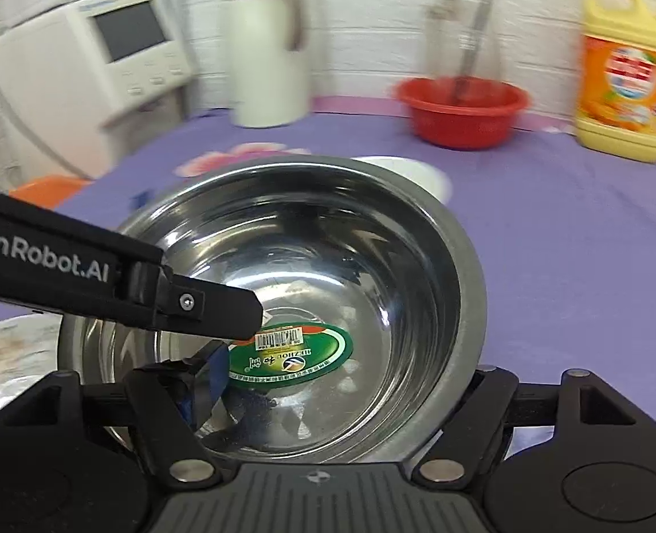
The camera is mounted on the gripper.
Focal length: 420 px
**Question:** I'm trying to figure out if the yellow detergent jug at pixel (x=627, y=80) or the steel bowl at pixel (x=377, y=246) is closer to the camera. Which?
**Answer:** The steel bowl is closest.

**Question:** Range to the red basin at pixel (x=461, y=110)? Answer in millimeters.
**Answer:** Close to 452 mm.

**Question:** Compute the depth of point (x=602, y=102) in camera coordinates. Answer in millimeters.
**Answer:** About 446 mm.

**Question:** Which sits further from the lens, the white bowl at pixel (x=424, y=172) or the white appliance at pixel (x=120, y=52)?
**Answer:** The white appliance, by depth.

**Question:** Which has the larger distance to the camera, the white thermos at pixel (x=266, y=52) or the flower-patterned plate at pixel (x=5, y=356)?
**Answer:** The white thermos is the farther one.

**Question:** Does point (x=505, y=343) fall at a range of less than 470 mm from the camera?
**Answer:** yes

